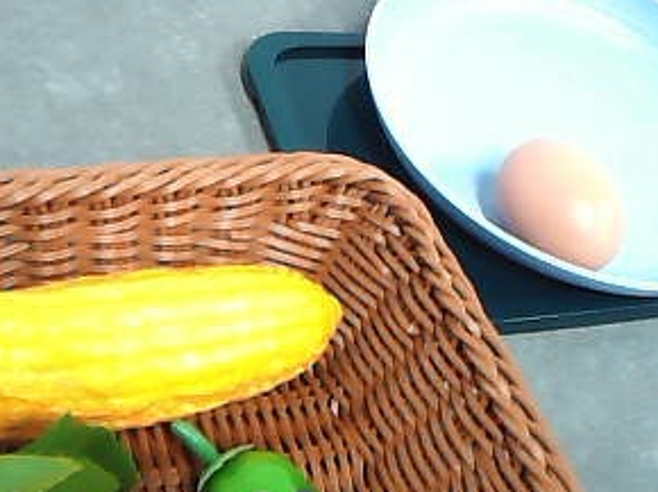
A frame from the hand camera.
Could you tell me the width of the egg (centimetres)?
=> 5.4 cm
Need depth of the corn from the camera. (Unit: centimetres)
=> 28.5 cm
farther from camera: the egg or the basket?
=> the egg
